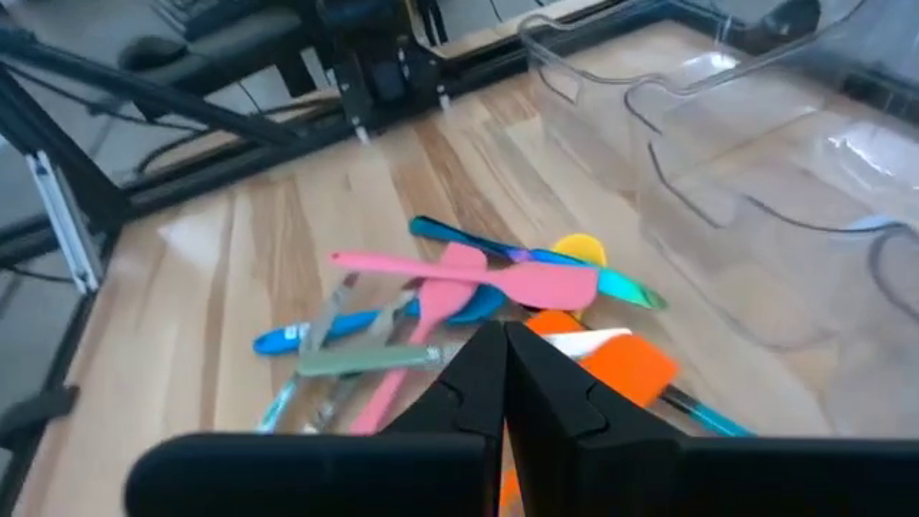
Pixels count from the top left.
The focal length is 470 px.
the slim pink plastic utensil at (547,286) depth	12.5 inches
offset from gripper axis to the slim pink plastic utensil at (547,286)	right 1.9 inches, down 2.8 inches
